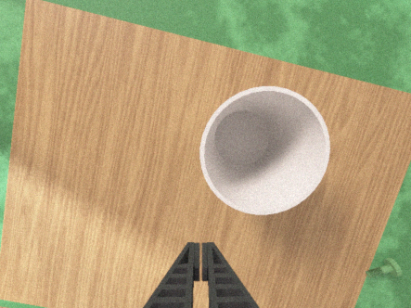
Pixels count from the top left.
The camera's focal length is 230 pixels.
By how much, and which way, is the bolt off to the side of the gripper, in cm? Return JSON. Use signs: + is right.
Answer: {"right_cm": 21.1}
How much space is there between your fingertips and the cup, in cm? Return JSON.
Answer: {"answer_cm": 17.2}
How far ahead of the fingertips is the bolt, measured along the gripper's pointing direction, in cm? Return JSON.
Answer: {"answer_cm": 14.9}
